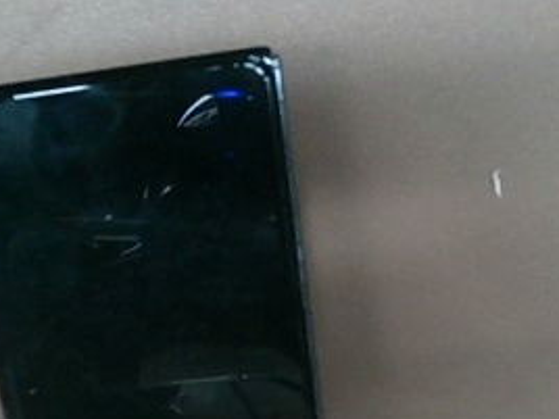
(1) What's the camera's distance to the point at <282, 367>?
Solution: About 16.9 cm.
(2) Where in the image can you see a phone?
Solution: <134, 370>
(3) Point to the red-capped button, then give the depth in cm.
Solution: No red-capped button in view, so I can't say.
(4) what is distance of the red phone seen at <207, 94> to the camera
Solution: This photo doesn't show any red phone.
